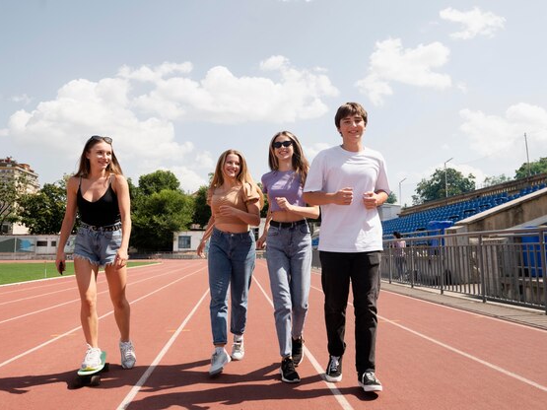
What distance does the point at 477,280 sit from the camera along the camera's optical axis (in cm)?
756

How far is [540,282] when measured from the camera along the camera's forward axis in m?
5.99

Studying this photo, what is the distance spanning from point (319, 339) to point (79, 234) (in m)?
2.87

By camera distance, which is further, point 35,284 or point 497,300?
point 35,284

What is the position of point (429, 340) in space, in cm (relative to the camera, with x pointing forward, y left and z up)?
(449, -175, -152)

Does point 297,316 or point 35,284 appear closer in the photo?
point 297,316

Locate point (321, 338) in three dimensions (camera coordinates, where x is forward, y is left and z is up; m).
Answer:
(4.72, -0.57, -1.58)

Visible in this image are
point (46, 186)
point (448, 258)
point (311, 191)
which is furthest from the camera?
point (46, 186)

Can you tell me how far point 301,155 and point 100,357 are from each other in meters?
2.37

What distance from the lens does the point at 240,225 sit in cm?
360

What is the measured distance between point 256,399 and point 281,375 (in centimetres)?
51

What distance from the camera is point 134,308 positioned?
7.65 meters

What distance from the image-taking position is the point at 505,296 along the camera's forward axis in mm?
6824

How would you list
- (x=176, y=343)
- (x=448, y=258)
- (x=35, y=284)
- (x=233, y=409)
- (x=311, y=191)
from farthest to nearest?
(x=35, y=284) > (x=448, y=258) > (x=176, y=343) > (x=311, y=191) > (x=233, y=409)

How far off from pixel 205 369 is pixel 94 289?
3.89 ft

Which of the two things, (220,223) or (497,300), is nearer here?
(220,223)

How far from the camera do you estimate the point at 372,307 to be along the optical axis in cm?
289

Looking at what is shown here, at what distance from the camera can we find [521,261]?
20.5 ft

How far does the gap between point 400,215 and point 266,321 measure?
31733 millimetres

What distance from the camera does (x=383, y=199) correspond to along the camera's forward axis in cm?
307

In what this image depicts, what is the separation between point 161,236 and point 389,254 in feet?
169

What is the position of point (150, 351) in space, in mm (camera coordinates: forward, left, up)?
(4222, 1305, -1549)

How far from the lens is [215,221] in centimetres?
372
